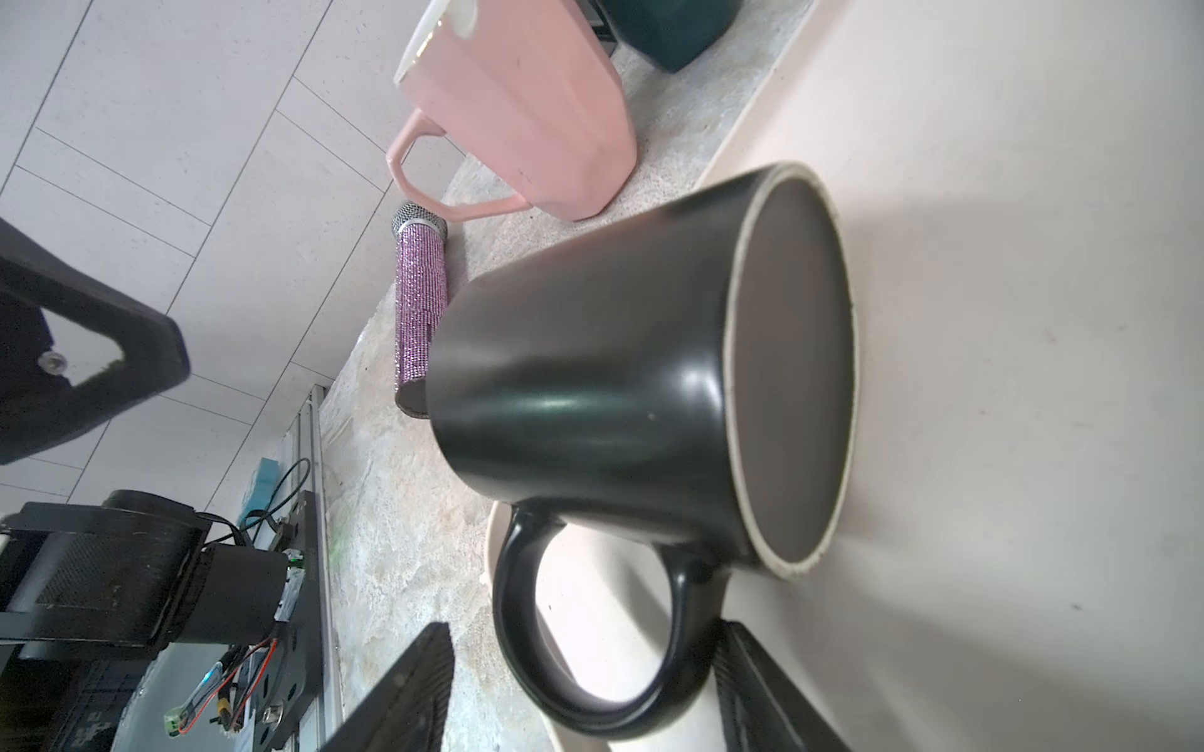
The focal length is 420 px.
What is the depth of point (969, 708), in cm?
8.4
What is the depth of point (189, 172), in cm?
43.9
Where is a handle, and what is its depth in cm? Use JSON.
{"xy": [587, 714], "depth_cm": 9.1}
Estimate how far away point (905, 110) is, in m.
0.140
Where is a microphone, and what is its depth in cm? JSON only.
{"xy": [420, 228], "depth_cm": 37.5}
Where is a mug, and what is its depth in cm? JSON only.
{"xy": [508, 79], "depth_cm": 18.4}
